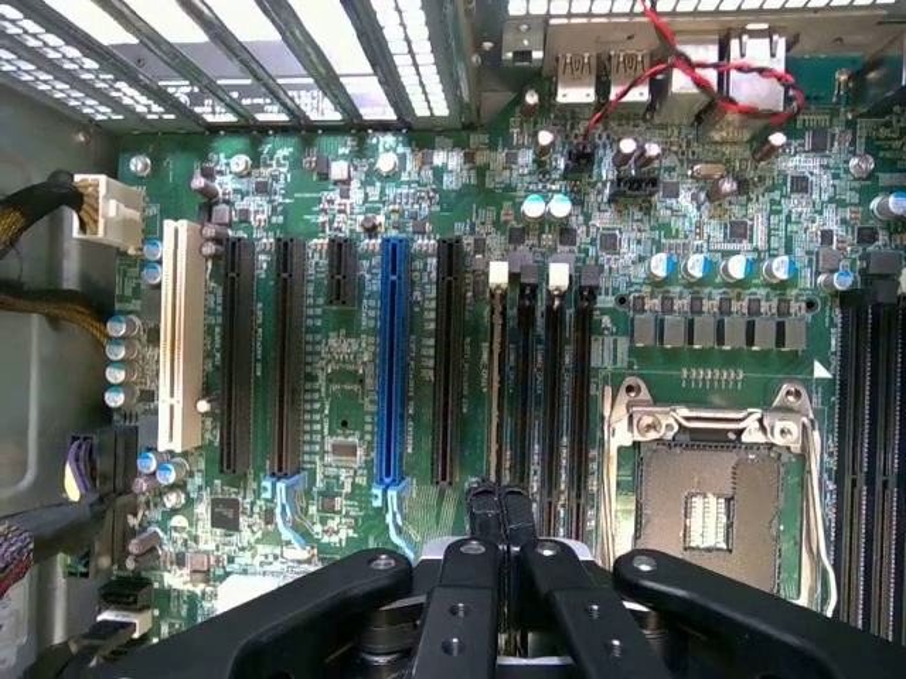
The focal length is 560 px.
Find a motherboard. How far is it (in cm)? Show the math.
Position in the image: (378, 321)
Endpoints: (115, 361), (845, 333)
Size in the image = sqrt((845 - 115)**2 + (361 - 333)**2) = 731 px
Real size ~ 27.3 cm
Distance = focal length * real size / size in the image = 560 * 27.3 / 731 = 20.9 cm
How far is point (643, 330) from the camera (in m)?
0.198
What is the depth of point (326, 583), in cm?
9.5
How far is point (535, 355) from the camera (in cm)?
20.4
